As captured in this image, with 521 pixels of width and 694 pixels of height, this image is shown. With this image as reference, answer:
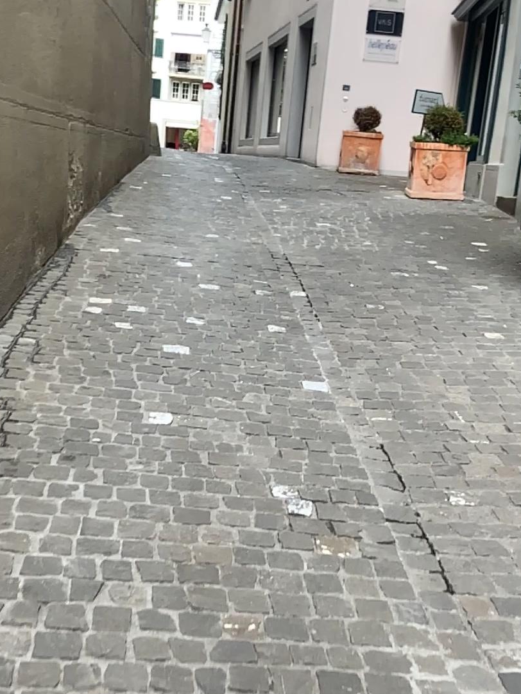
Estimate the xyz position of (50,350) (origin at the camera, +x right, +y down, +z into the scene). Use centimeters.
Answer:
(-87, 2, 425)

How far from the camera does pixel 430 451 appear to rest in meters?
3.60

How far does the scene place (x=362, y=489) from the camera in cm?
323

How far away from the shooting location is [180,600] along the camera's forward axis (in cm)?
245

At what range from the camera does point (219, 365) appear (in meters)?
4.29

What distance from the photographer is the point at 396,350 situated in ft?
15.6

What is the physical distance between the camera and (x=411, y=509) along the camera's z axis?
3.13 meters

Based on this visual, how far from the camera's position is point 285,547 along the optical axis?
279cm

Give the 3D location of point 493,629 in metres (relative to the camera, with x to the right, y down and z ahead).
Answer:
(0.58, 0.70, 2.49)

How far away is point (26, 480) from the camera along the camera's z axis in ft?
9.75

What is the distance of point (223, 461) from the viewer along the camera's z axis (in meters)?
3.31

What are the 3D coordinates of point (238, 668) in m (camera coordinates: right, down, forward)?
(-0.05, 0.71, 2.21)
